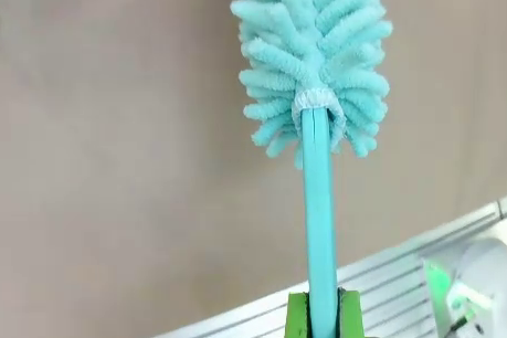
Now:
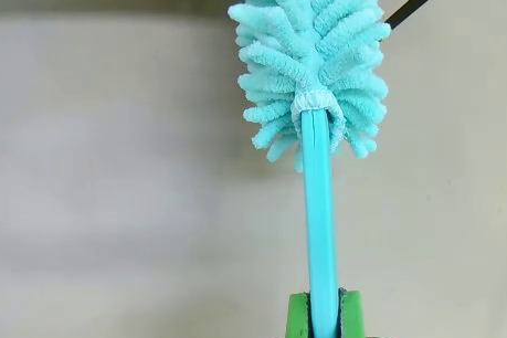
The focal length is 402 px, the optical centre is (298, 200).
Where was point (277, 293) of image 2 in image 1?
hidden
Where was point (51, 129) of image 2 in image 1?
[106, 2]
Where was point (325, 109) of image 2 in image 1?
moved
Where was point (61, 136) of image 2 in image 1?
[115, 4]
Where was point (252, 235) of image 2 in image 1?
hidden
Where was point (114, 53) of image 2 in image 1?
out of view
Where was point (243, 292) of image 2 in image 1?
hidden
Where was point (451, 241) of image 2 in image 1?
[419, 20]
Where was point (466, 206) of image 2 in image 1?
out of view
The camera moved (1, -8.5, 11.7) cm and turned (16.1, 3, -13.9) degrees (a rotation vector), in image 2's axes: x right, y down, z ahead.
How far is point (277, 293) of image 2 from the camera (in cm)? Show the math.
Same point in image 1: hidden, so can't triangulate
Estimated depth ≈ 28.4 cm
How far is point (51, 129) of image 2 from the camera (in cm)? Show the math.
Same point in image 1: (106, 2)
Lens distortion: too large to triangulate
Estimated depth ≈ 23.6 cm
